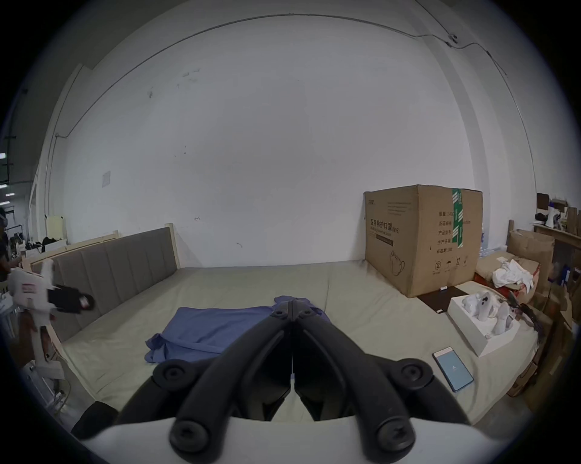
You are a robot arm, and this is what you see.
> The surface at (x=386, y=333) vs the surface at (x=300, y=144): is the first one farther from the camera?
no
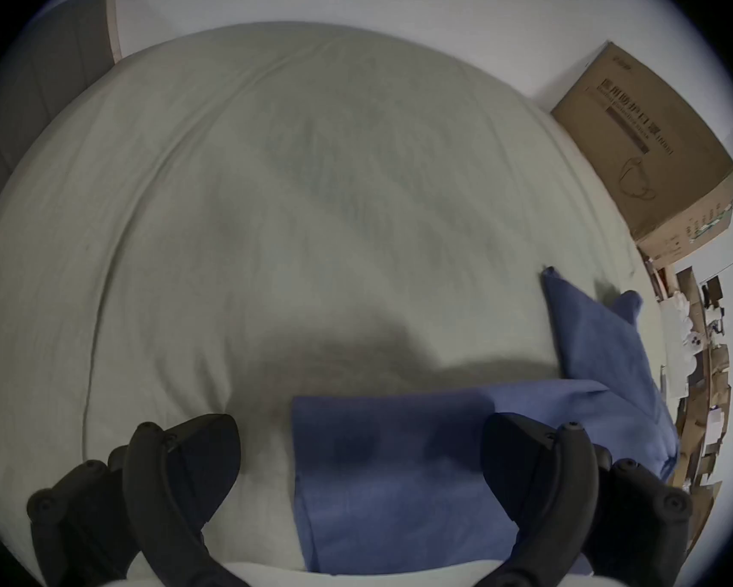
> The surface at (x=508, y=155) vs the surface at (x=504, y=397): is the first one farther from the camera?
yes
